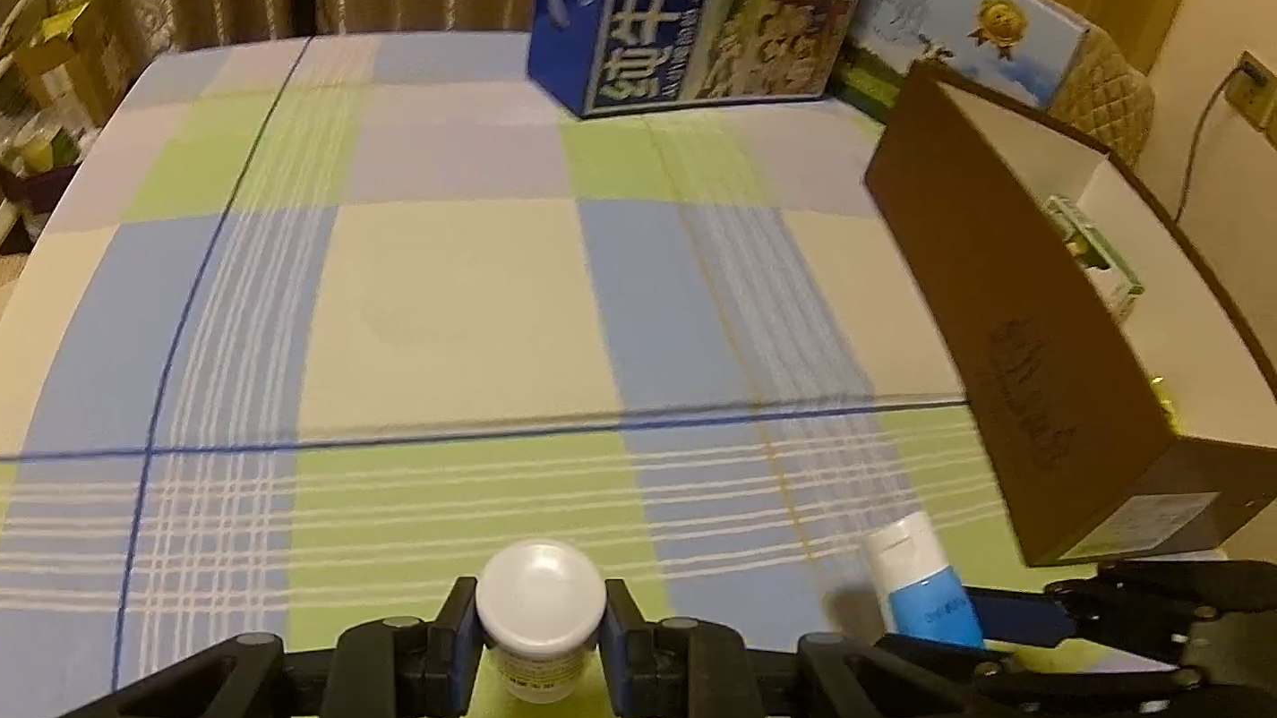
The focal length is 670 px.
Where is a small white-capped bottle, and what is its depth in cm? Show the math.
Position in the image: (541, 607)
Endpoints: (475, 599), (596, 639)
Size in pixels = sqrt((596 - 475)**2 + (639 - 599)**2) = 127 px
Real size ~ 2.5 cm
Depth = focal length * real size / size in pixels = 670 * 2.5 / 127 = 13.2 cm
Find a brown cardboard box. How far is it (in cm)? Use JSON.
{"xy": [1036, 347], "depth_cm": 28.0}
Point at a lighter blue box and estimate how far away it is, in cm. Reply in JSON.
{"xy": [973, 25], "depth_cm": 42.1}
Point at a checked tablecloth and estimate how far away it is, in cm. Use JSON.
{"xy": [418, 294], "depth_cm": 33.7}
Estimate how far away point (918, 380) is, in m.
0.347
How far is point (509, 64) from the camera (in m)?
0.511
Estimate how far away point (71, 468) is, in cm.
25.3
